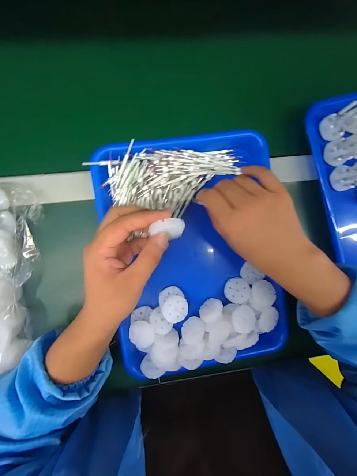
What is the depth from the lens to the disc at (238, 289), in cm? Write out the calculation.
Edges: (239, 277), (238, 304)
Real size parallel to the image plane ≈ 4.1 cm
Size in the image = √((239 - 238)² + (304 - 277)²) = 27 px
Focal length ≈ 210 px
Distance = focal length × real size / size in the image = 210 × 4.1 / 27 = 31.9 cm
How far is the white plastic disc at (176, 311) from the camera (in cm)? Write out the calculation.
Edges: (174, 295), (174, 323)
Real size parallel to the image plane ≈ 4.2 cm
Size in the image = 323 - 295 = 28 px
Distance = focal length × real size / size in the image = 210 × 4.2 / 28 = 31.5 cm
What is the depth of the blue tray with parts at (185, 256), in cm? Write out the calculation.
Edges: (210, 134), (240, 360)
Real size parallel to the image plane ≈ 34.2 cm
Size in the image = √((240 - 210)² + (360 - 134)²) = 228 px
Distance = focal length × real size / size in the image = 210 × 34.2 / 228 = 31.5 cm
